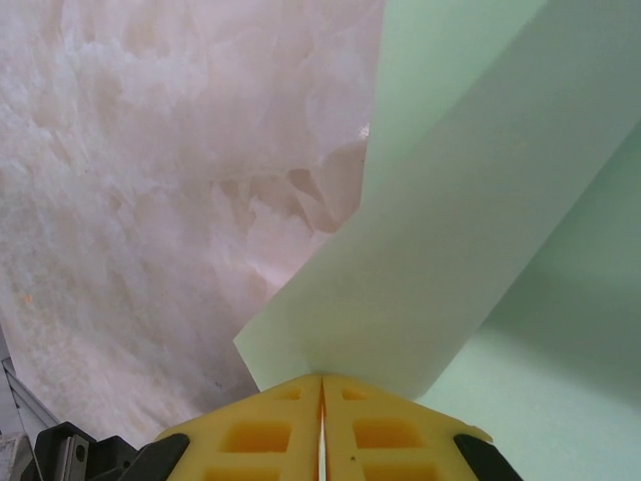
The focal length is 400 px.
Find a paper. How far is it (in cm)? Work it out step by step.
Pixel: (388, 301)
Edge pixels: (407, 156), (525, 266)
Size in the image = √((525 − 407)² + (266 − 156)²) = 161 px
Real size ≈ 3.9 cm
Depth = focal length × real size ÷ size in the image = 400 × 3.9 ÷ 161 = 9.7 cm
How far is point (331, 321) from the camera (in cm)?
10.4
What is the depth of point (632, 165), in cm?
7.4
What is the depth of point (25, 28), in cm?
21.7
